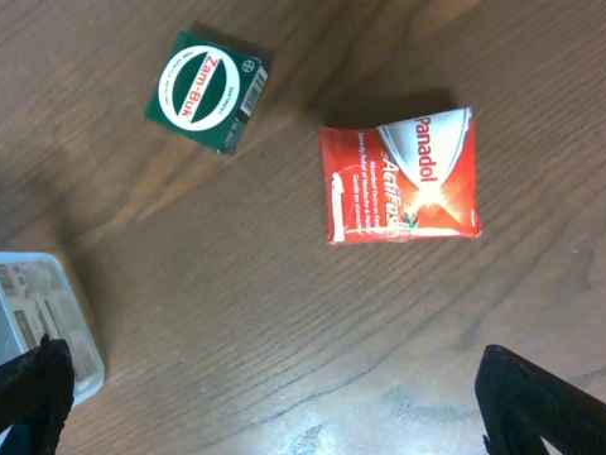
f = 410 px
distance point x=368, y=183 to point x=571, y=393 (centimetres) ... 16.6
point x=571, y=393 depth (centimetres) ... 7.3
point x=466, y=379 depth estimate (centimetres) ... 25.2
